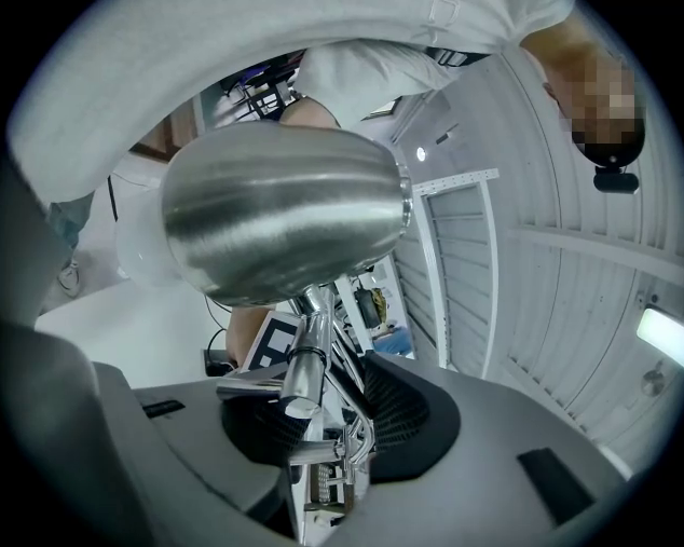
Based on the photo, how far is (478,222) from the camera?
74.5 centimetres

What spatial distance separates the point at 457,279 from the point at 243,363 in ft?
4.685

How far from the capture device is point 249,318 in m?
0.143

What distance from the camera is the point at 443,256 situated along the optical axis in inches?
48.36

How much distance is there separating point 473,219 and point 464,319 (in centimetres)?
86.0

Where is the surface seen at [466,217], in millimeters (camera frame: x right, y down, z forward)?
(763, -344, 825)

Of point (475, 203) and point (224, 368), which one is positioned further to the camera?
point (475, 203)

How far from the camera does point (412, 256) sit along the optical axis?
0.896 m

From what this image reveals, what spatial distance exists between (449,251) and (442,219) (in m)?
0.258

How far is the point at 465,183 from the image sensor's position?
0.596 m

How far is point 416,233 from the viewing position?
714 millimetres

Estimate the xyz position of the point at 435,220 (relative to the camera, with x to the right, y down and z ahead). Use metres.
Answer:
(0.750, -0.425, 1.169)

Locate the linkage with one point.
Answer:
[302,375]

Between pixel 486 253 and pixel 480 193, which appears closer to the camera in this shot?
pixel 480 193

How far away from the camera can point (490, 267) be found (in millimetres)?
750

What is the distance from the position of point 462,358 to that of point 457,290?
78.6cm

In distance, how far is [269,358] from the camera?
0.384ft

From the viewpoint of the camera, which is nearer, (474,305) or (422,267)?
(422,267)
